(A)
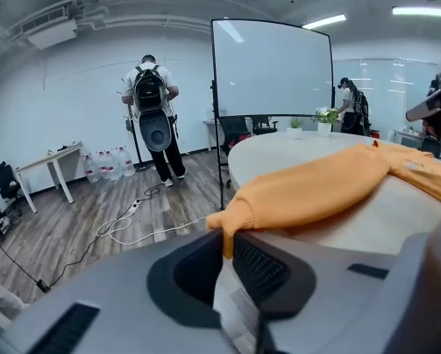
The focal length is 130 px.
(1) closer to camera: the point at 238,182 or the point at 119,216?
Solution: The point at 238,182.
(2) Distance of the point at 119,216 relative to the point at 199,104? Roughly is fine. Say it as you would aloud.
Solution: Two hundred fifty-seven centimetres.
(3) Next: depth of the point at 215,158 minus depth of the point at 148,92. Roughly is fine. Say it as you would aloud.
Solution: One hundred fifty-three centimetres.
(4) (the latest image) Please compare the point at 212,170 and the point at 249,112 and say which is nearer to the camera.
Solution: The point at 249,112.
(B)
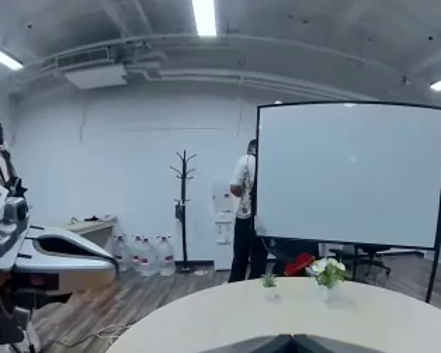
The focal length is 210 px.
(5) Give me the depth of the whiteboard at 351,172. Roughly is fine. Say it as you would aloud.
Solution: One hundred ten centimetres.
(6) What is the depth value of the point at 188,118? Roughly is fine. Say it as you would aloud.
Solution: Three hundred fifty-three centimetres.
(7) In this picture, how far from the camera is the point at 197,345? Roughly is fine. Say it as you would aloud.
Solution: Forty-four centimetres.
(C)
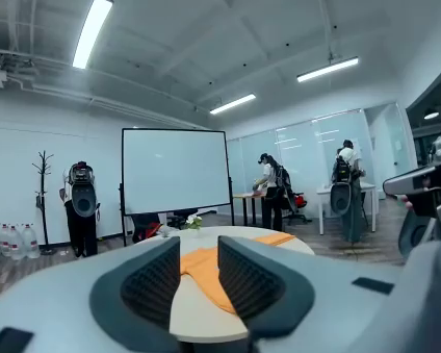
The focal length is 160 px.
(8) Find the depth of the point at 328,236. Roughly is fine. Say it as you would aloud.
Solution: Two hundred forty-five centimetres.
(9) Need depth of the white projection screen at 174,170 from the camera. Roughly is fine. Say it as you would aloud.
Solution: One hundred sixty-one centimetres.
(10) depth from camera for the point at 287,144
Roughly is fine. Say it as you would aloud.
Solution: Three hundred ninety-five centimetres.
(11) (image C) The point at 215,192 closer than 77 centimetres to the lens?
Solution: No.
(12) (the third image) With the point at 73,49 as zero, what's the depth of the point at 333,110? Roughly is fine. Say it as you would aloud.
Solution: One hundred sixty-nine centimetres.
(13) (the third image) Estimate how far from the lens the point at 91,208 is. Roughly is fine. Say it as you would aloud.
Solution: One hundred sixty centimetres.
